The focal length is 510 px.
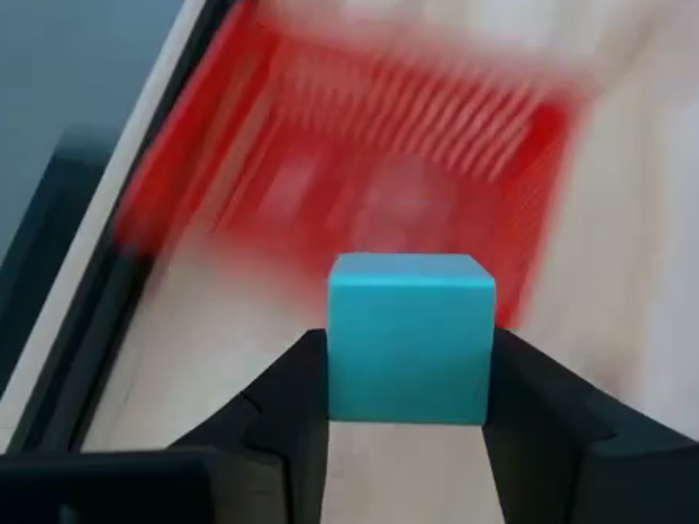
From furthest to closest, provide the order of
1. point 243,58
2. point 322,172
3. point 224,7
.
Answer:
point 224,7 → point 322,172 → point 243,58

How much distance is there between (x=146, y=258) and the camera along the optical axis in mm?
245

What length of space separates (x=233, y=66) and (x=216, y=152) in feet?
0.13

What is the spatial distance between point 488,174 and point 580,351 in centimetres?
9.2

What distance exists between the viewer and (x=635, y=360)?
0.720 ft

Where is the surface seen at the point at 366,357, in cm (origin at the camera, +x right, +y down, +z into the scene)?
(0.3, 1.8, 9.7)

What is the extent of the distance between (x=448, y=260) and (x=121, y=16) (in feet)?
4.31

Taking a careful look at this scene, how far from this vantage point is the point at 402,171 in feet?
0.84

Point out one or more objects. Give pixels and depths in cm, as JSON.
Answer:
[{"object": "light blue cube", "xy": [410, 338], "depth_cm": 9.6}]

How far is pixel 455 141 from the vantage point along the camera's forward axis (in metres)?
0.24

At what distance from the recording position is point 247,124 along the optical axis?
0.26 metres

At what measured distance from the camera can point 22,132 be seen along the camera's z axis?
1.07m

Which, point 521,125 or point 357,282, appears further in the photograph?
point 521,125

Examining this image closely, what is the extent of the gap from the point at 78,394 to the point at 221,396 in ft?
0.20

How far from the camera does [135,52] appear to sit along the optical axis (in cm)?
112.5

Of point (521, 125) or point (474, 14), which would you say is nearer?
point (521, 125)

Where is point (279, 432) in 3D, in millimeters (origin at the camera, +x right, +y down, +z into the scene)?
(-9, 22, 64)

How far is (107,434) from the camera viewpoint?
0.23 m
